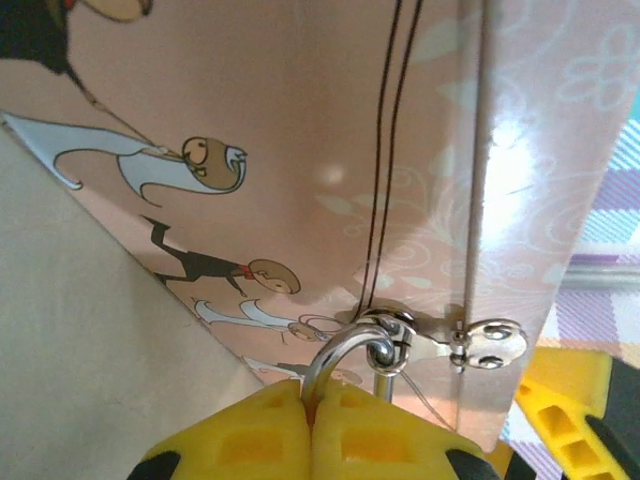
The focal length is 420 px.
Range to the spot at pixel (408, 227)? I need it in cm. About 6.7 centimetres.
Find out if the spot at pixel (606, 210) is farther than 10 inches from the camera Yes.
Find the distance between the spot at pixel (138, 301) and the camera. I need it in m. About 0.094 metres.
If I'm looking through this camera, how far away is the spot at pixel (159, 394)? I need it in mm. About 101 millimetres.
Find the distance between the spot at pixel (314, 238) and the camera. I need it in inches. About 2.9 inches.
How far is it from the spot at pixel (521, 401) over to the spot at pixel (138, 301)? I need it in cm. About 14.2 centimetres.
